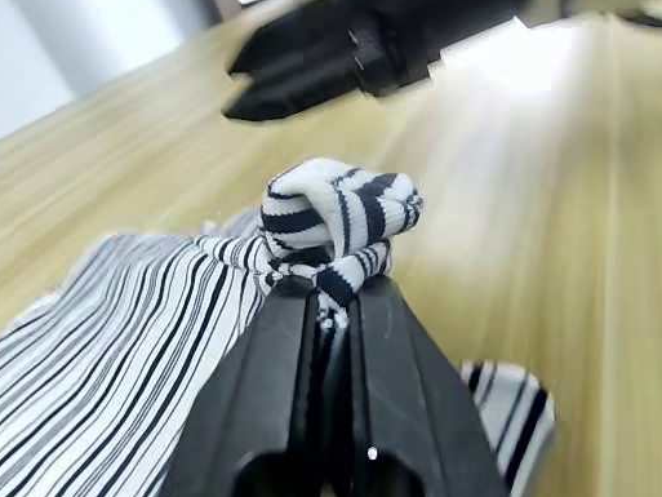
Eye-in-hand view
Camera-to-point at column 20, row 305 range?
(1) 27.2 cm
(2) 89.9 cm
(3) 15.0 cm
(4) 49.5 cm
(1) 27.2 cm
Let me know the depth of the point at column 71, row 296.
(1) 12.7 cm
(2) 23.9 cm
(2) 23.9 cm
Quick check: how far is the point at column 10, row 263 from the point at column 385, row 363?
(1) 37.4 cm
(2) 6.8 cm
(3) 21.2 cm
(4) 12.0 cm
(1) 37.4 cm
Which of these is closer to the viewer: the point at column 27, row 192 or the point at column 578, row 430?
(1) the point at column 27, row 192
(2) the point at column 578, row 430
(2) the point at column 578, row 430
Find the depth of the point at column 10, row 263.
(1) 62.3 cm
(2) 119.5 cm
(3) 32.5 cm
(3) 32.5 cm
